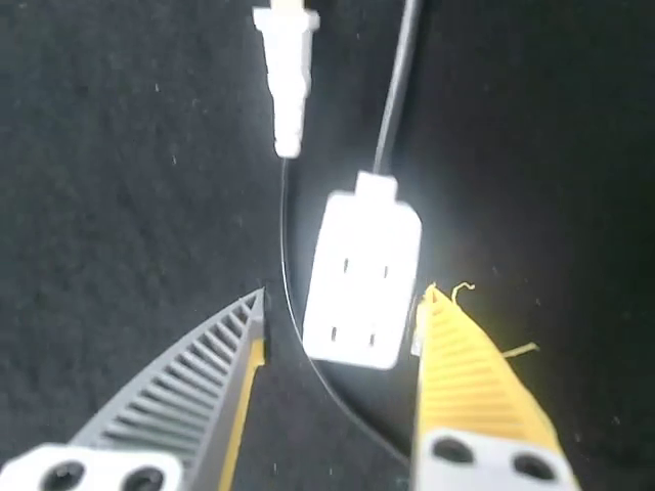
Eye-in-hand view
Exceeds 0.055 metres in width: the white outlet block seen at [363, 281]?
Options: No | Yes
No
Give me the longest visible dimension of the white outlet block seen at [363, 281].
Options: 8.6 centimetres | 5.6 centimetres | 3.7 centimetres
5.6 centimetres
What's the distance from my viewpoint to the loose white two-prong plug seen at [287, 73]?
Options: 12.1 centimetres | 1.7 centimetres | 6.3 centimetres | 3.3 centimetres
12.1 centimetres
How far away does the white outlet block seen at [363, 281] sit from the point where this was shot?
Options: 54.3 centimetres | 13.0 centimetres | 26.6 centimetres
13.0 centimetres
